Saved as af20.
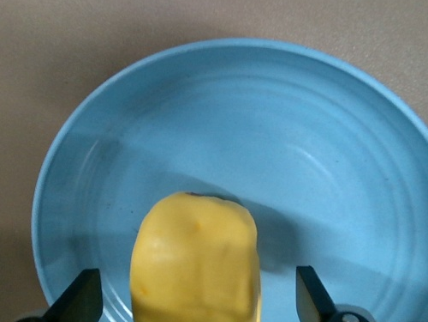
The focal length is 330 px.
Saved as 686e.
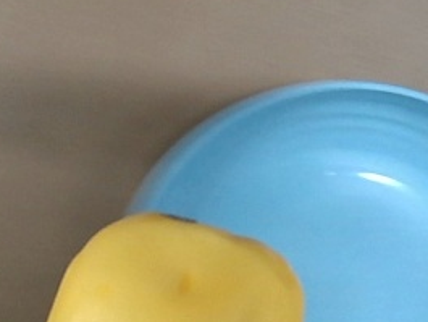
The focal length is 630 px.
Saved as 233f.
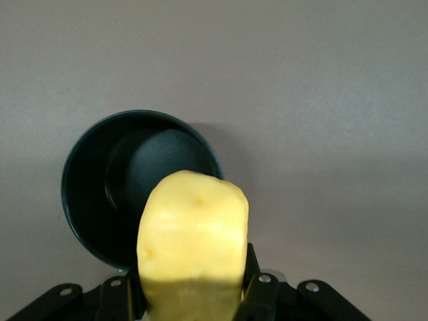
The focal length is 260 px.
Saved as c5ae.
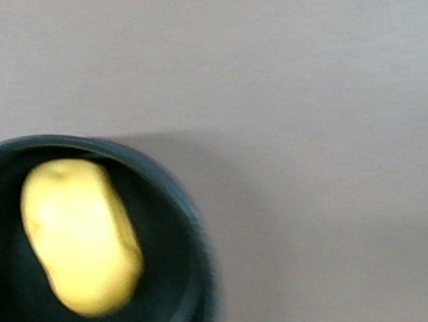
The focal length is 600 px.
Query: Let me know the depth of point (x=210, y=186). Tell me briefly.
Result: Roughly 15.0 inches from the viewpoint.
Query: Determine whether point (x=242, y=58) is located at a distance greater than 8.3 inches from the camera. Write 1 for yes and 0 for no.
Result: 1
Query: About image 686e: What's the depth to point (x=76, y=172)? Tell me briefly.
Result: Estimated at 11.4 inches.
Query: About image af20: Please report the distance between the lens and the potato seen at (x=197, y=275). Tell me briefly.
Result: Roughly 5.2 inches.
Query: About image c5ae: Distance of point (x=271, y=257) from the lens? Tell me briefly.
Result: 15.2 inches.
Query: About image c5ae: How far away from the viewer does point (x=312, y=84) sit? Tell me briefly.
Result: Maybe 14.8 inches.
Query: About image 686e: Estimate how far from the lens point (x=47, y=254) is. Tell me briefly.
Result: Looks like 11.7 inches.
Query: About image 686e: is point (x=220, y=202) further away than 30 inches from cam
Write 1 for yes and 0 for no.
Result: 0
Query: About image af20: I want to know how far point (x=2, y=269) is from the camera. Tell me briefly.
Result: Maybe 7.8 inches.
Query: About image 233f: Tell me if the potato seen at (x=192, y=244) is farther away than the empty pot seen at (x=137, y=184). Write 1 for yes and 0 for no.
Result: 0
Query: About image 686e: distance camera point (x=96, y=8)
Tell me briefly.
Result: Approximately 10.9 inches.
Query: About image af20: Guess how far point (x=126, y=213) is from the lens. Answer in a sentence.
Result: It's roughly 6.6 inches from the lens.
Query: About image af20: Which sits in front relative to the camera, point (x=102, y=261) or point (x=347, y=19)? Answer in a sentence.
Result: Point (x=347, y=19) is nearer.
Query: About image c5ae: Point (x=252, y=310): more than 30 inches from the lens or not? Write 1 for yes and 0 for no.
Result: 0
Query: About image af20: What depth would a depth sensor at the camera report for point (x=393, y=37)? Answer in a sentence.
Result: I'd estimate 5.3 inches.
